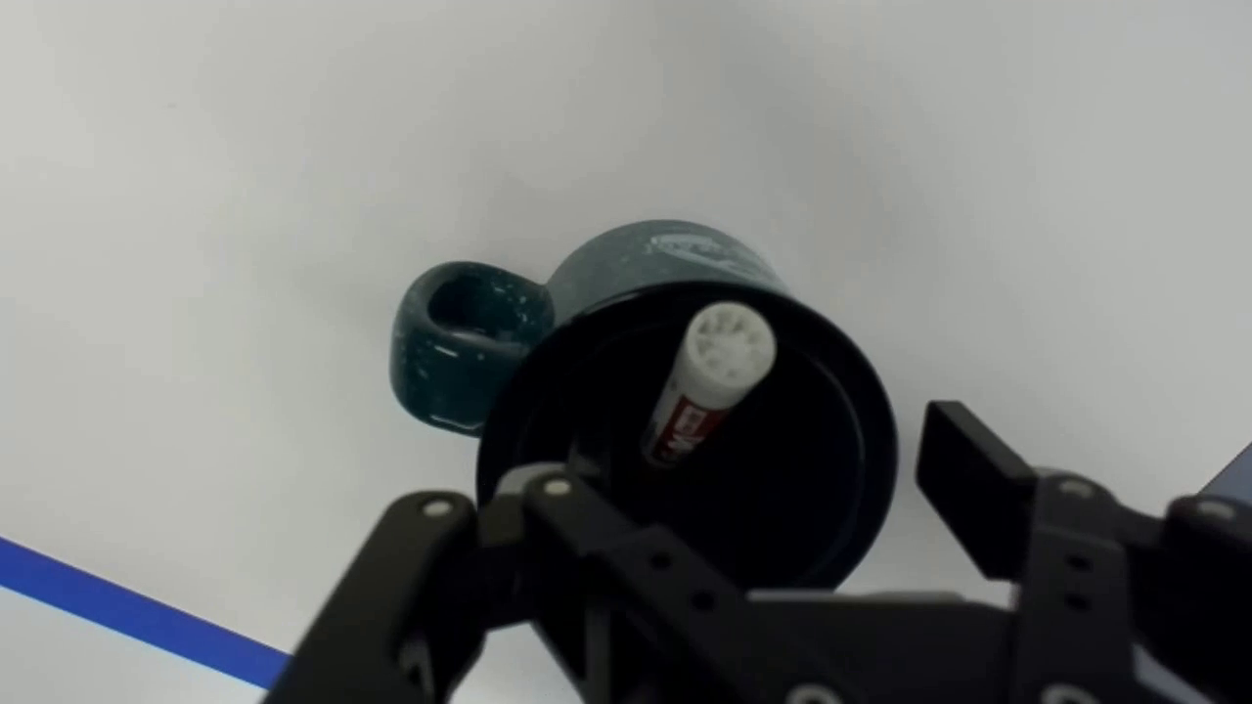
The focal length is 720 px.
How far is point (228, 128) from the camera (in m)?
0.223
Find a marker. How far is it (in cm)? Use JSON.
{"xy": [728, 348], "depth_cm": 14.6}
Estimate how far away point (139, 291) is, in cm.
24.1
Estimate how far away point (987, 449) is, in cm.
13.6
